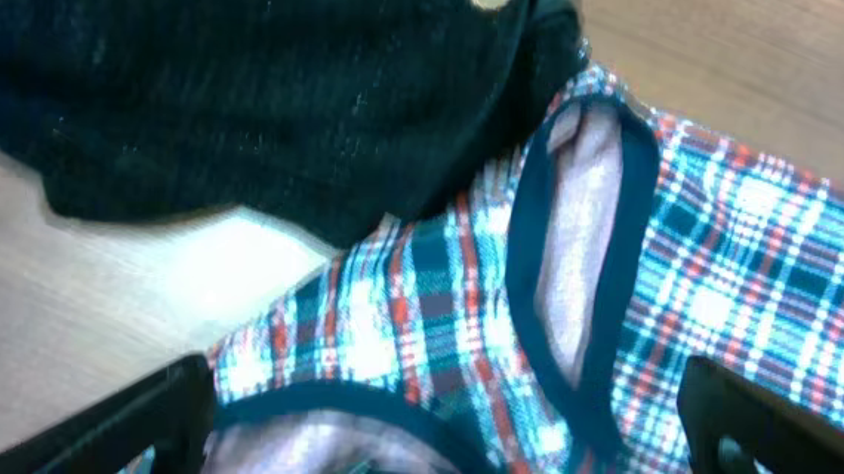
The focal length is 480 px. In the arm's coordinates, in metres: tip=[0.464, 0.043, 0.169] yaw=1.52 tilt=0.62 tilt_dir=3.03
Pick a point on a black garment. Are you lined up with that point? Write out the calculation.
Black garment: at (211, 73)
Going straight down, the gripper lands at: (434, 320)
Offset right in the picture ≈ -0.103 m
Offset up in the picture ≈ 0.111 m
Picture right, in the arm's axes = (cos(yaw), sin(yaw)) = (cos(1.52), sin(1.52)) = (0.051, 0.999)
Picture up, in the arm's axes = (-sin(yaw), cos(yaw)) = (-0.999, 0.051)
Move = offset right * picture right + offset up * picture up = -0.103 * (0.051, 0.999) + 0.111 * (-0.999, 0.051) = (-0.116, -0.097) m
New position = tip + move = (0.464, 0.043) + (-0.116, -0.097) = (0.348, -0.054) m
Distance to move = sqrt((-0.116)^2 + (-0.097)^2) = 0.151 m
Lined up (within 0.02 m)? 0.151 >= 0.02, so no
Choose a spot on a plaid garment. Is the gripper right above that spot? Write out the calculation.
Plaid garment: at (778, 282)
Going straight down, the gripper lands at: (434, 320)
Offset right in the picture ≈ 0.205 m
Offset up in the picture ≈ 0.022 m
Picture right, in the arm's axes = (cos(yaw), sin(yaw)) = (cos(1.52), sin(1.52)) = (0.051, 0.999)
Picture up, in the arm's axes = (-sin(yaw), cos(yaw)) = (-0.999, 0.051)
Move = offset right * picture right + offset up * picture up = 0.205 * (0.051, 0.999) + 0.022 * (-0.999, 0.051) = (-0.012, 0.206) m
New position = tip + move = (0.464, 0.043) + (-0.012, 0.206) = (0.452, 0.249) m
Distance to move = sqrt((-0.012)^2 + 0.206^2) = 0.206 m
Lined up (within 0.02 m)? 0.206 >= 0.02, so no
